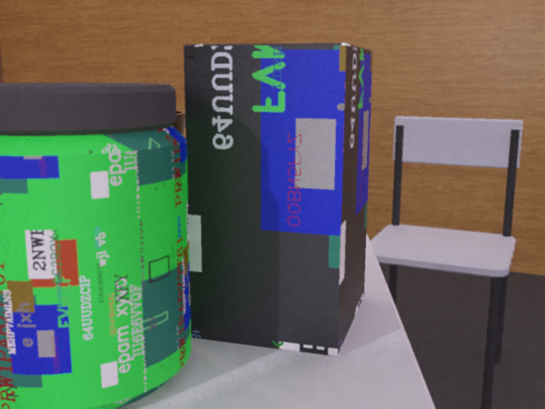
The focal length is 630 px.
- Which one is less deep in the scene, the point at x=137, y=258 or the point at x=151, y=32?
- the point at x=137, y=258
- Estimate depth: the point at x=157, y=291.
- 21.5 cm
- depth of the box at x=277, y=192
- 25.0 cm
- Taking the point at x=145, y=95 as the closer one, how much farther is the point at x=530, y=208?
- 296.7 cm
- Please compute the straight-line distance between the box at x=277, y=192 and the point at x=157, y=291.
- 6.4 cm
- Tell me the distance from the viewpoint to the point at x=297, y=236.
- 25.2 cm
